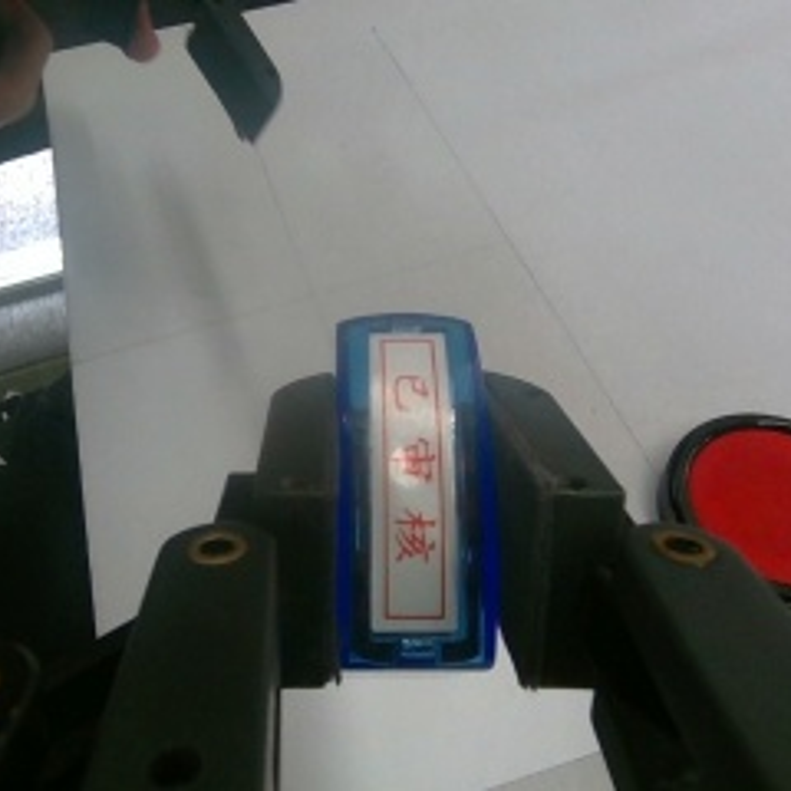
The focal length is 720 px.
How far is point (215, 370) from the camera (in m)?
0.296
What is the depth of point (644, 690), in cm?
6.8
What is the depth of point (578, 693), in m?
0.214
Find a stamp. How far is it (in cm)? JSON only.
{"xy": [413, 492], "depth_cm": 9.1}
